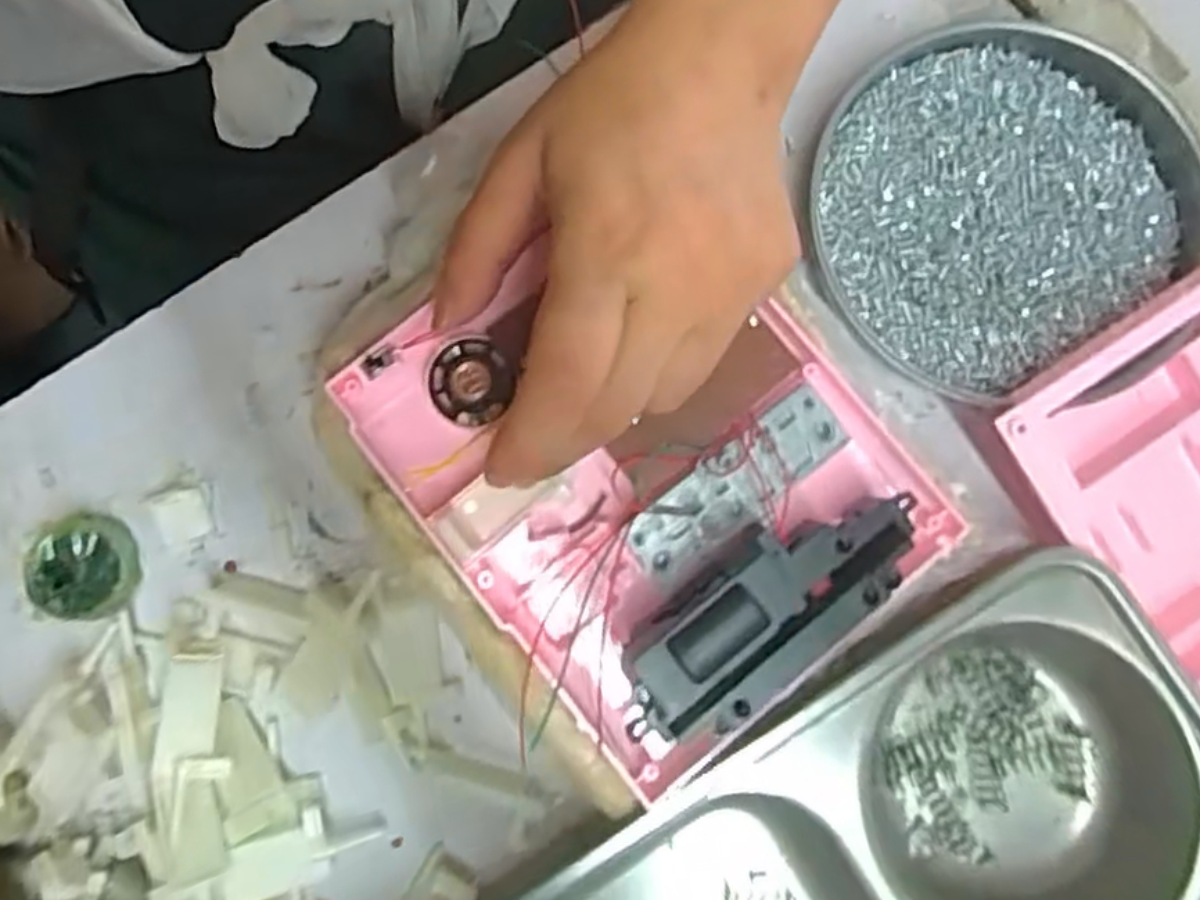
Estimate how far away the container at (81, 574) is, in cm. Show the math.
Edge pixels: (23, 566), (141, 567)
Real size ≈ 4.1 cm
Apparent size = √((141 - 23)² + (567 - 566)²) = 118 px
Focal length ≈ 920 px
Distance = focal length × real size / apparent size = 920 × 4.1 / 118 = 32.0 cm
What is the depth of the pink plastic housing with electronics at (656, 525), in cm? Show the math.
Edge pixels: (372, 296), (741, 729)
Real size ≈ 17.7 cm
Apparent size = √((741 - 372)² + (729 - 296)²) = 569 px
Distance = focal length × real size / apparent size = 920 × 17.7 / 569 = 28.6 cm
